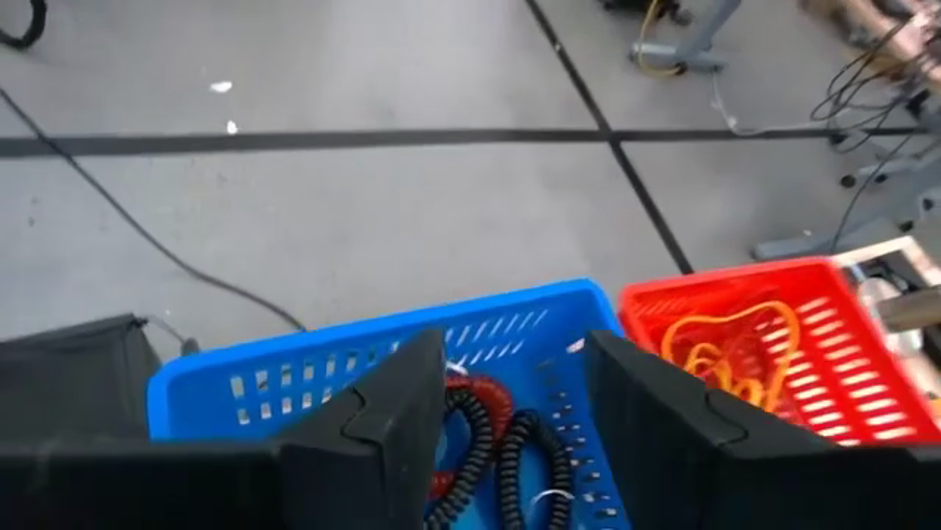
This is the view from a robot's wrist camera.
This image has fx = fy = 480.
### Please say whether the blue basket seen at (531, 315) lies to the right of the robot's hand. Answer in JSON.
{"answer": true}

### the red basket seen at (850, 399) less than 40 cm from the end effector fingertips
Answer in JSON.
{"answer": true}

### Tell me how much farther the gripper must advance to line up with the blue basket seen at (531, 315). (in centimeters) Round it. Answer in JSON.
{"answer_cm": 8}

